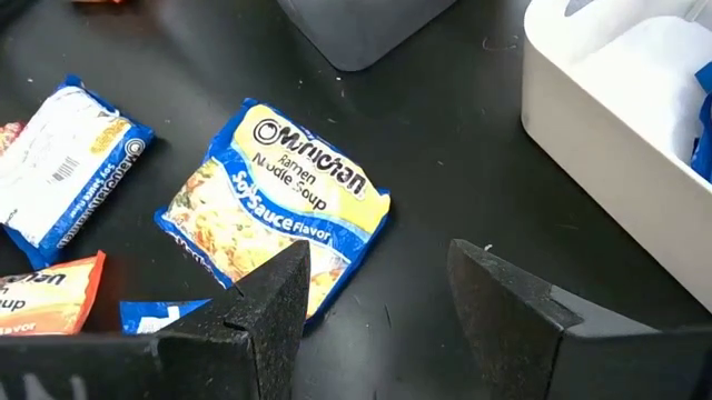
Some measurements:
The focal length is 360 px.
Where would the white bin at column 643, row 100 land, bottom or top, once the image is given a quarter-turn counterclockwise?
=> top
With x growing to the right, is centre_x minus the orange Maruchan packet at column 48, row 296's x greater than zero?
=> yes
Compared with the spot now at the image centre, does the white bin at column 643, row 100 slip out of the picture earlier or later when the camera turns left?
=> earlier
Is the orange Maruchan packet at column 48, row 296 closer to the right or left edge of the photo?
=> left
